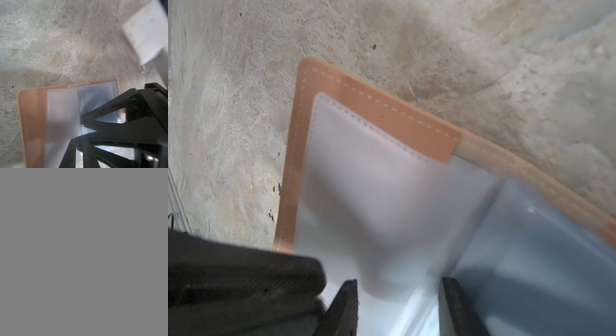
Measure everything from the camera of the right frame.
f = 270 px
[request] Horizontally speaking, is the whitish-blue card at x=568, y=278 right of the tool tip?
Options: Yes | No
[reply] Yes
